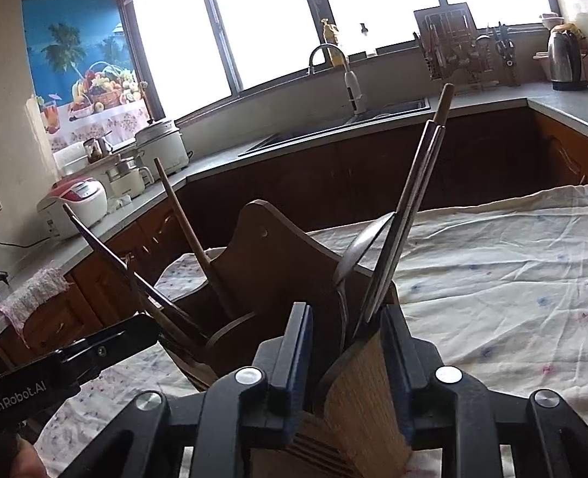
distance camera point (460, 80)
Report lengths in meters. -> 1.224
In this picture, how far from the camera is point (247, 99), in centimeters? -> 179.4
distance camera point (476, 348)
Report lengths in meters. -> 0.244
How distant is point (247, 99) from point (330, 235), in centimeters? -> 154.6
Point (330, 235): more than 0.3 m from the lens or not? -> Yes
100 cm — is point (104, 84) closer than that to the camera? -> No
